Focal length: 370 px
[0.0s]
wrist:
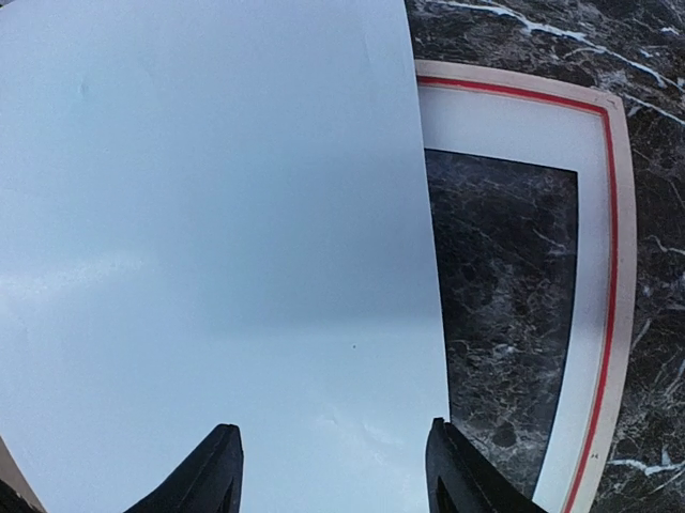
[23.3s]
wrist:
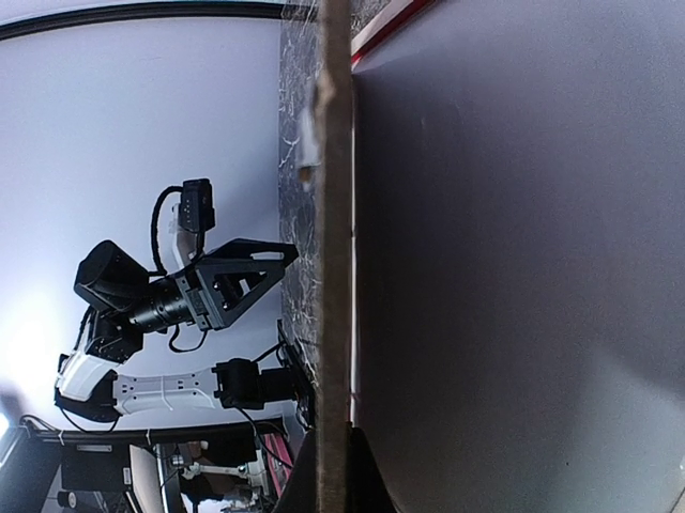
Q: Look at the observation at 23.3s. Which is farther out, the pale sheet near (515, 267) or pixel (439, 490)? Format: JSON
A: {"value": "pixel (439, 490)"}
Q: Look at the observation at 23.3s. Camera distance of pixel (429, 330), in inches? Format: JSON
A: {"value_in": 9.3}
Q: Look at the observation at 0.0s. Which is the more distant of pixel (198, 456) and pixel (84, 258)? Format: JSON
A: {"value": "pixel (84, 258)"}
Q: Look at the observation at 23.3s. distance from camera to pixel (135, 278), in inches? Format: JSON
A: {"value_in": 13.8}
